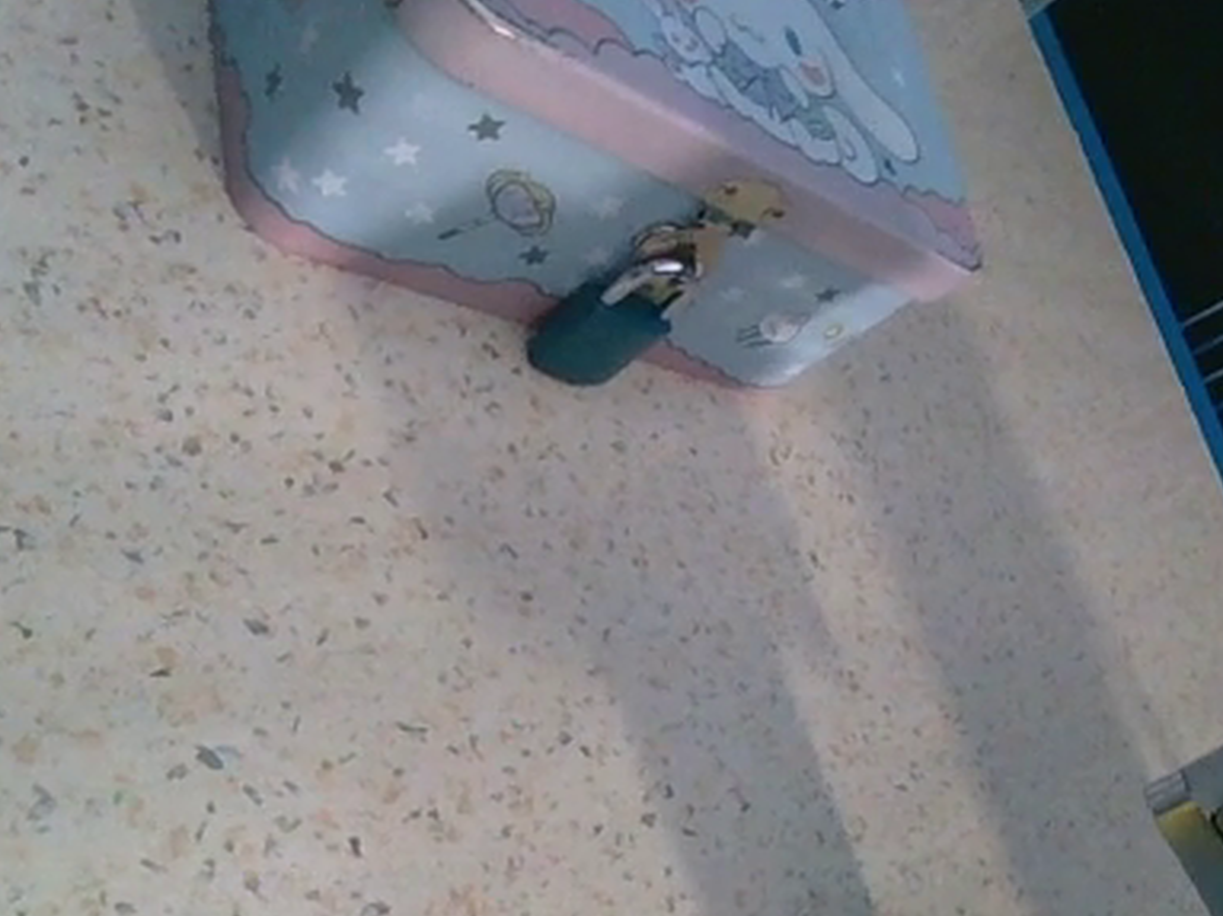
How long is the padlock at [608, 327]? No need to be exact. Spell it out.
two inches
What's the depth of the cartoon-printed tin in this frame? No need to be exact. Spell it out.
nine inches
How much distance separates the camera from the padlock at [608, 327]? No need to be exact. Spell it out.
eleven inches
